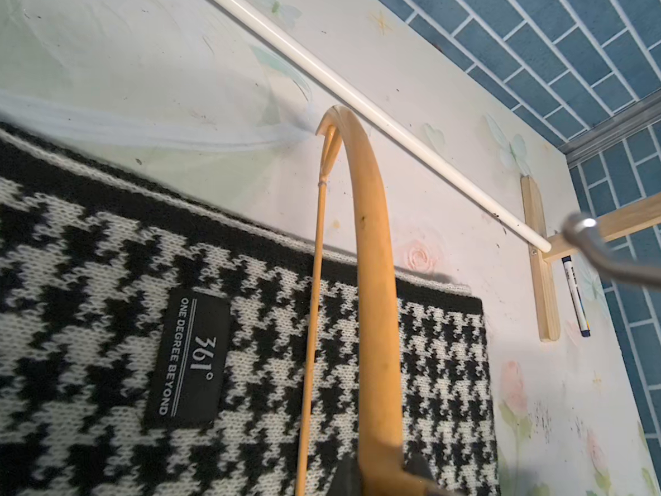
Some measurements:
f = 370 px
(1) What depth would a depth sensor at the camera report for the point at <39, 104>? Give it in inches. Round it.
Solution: 8 inches
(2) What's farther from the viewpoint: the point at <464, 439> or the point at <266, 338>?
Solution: the point at <464, 439>
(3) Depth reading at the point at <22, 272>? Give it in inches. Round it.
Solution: 6 inches
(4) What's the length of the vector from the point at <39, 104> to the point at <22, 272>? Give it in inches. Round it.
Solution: 4 inches
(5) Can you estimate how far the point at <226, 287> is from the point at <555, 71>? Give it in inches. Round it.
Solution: 24 inches
